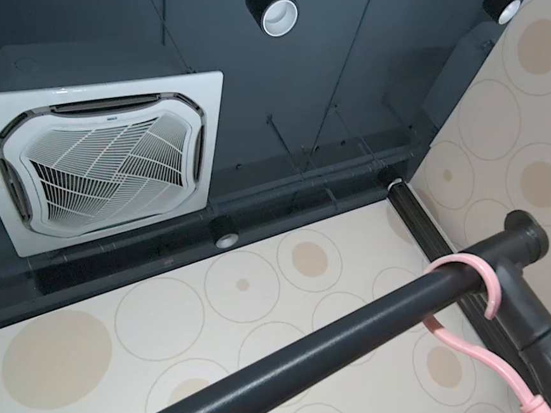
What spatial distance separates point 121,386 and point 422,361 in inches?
15.50

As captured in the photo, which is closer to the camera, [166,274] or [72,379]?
[72,379]

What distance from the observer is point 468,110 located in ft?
1.91

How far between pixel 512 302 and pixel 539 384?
3.9 cm

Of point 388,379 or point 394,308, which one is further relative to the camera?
point 388,379

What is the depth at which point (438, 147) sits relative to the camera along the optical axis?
653 mm

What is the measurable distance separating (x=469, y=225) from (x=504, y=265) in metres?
0.47

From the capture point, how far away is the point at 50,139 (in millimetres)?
1803

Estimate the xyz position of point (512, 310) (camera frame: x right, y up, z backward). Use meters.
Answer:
(0.118, -0.048, -0.195)

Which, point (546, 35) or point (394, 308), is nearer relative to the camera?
point (394, 308)

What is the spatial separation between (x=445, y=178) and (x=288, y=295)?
0.995ft

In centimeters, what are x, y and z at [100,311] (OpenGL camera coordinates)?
(-20.5, -11.9, -54.7)

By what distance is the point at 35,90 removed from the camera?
1701 millimetres

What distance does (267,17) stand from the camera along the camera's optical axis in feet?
5.64

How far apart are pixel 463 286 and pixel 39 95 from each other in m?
1.80

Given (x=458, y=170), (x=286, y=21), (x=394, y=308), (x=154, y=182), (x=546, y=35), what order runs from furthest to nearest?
(x=154, y=182) > (x=286, y=21) > (x=458, y=170) > (x=546, y=35) > (x=394, y=308)

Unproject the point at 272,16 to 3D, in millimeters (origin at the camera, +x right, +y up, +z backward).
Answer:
(3, 693, -1715)

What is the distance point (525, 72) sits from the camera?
49.6 centimetres

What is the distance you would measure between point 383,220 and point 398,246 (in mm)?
52

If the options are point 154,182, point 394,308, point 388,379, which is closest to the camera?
point 394,308

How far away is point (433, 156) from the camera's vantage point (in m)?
0.67

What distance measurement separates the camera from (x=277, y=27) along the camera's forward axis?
1.76m

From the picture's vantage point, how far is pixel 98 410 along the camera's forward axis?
487 millimetres
